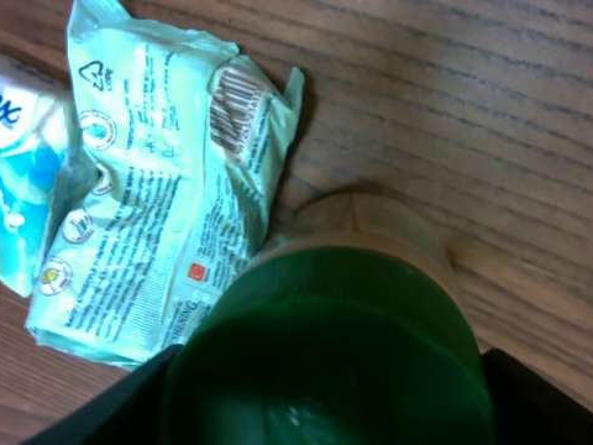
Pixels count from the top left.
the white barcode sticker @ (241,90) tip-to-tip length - 2.3cm
